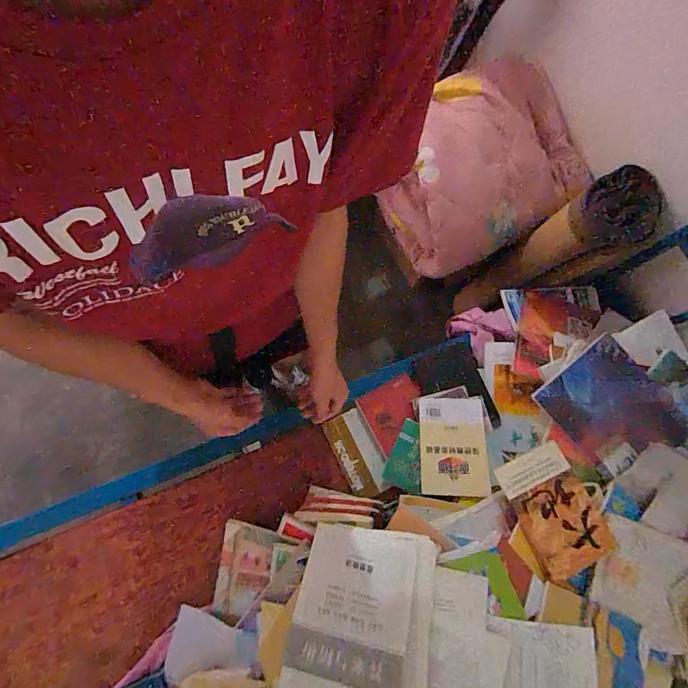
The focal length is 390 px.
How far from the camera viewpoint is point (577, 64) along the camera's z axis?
2.898 ft

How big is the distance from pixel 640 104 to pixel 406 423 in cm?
87.8

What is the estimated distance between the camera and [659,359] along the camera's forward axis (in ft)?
2.619

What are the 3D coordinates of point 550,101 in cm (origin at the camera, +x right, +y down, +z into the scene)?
(50.8, -59.8, 93.9)

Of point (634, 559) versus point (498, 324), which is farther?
point (498, 324)

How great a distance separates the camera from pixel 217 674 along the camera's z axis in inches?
28.19

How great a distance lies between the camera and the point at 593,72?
0.876 meters

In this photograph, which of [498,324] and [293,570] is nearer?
[293,570]

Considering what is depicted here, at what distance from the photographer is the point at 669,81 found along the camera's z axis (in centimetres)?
78.2

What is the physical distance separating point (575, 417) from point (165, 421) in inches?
33.86

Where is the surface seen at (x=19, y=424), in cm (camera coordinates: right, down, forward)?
(-57.3, 14.3, 68.5)

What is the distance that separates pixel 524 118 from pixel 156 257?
1.023 meters

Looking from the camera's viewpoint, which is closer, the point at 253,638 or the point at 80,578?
the point at 253,638

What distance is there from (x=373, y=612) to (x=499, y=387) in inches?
20.93

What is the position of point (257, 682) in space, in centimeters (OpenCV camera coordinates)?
(-15.2, 59.4, 69.1)

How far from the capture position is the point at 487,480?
0.804m

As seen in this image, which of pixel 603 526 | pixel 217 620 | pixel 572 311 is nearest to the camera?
pixel 603 526

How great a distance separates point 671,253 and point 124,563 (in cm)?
135.2

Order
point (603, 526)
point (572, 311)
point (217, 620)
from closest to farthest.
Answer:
point (603, 526) < point (217, 620) < point (572, 311)

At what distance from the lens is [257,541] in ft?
2.566

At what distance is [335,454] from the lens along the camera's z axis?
894 mm

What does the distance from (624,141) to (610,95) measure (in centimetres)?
11.3

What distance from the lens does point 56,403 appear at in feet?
2.430
